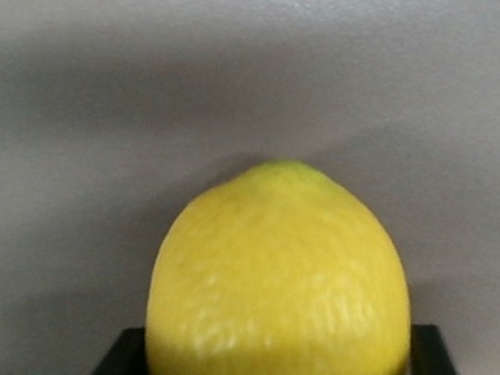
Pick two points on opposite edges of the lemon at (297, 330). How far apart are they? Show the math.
Actual size ≈ 5.9 cm
Endpoints: (147, 330), (409, 330)
Size in pixels = 409 - 147 = 262 px
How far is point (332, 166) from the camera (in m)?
0.176
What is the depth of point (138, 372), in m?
0.141
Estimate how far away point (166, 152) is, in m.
0.170
